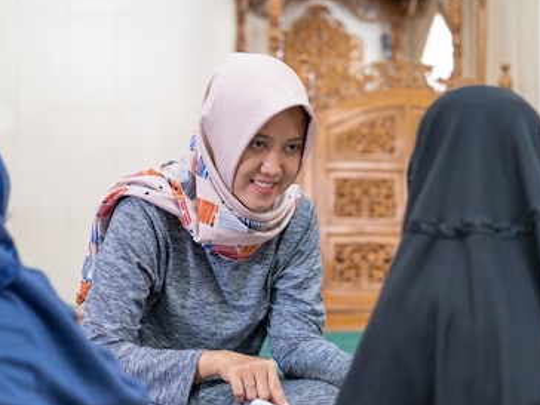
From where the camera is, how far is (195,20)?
219 inches

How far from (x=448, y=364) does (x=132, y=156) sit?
15.0 feet

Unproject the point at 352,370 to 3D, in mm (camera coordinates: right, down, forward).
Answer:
(93, 190, 1103)

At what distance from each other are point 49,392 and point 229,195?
2.70ft

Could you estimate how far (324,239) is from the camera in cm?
474

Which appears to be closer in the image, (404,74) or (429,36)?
(404,74)

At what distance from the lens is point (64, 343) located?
105 cm

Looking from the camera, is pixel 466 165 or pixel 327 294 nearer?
pixel 466 165

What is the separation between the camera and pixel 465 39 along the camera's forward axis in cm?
546

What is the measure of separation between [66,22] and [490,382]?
4.74m

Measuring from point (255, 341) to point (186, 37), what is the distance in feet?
12.4

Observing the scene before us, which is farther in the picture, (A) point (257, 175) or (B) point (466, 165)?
(A) point (257, 175)

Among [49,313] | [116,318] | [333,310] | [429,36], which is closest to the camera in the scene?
[49,313]

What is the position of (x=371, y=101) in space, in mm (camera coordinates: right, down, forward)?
(492, -488, 4758)

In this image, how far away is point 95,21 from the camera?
5446 millimetres

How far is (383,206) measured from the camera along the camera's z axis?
4.80 meters

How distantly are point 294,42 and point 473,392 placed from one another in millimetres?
4943

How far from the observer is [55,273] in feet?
17.6

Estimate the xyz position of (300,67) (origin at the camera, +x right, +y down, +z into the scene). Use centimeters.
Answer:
(15, -65, 472)

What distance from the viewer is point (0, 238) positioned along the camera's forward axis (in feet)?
3.44

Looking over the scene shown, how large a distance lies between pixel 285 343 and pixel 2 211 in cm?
85

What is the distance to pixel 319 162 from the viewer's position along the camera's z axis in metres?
4.71

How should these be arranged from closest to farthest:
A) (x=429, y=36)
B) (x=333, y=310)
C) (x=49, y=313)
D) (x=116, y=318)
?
(x=49, y=313) → (x=116, y=318) → (x=333, y=310) → (x=429, y=36)
